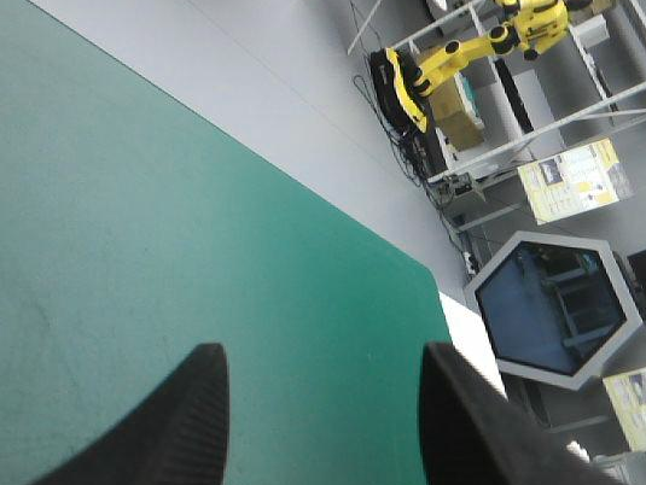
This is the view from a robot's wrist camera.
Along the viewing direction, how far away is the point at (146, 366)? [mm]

411

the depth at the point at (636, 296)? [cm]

345.4

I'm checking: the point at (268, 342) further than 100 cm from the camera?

no

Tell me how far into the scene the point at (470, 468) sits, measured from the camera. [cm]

8.7

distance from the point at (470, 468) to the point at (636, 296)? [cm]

381.6

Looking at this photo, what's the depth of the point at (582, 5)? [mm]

3808

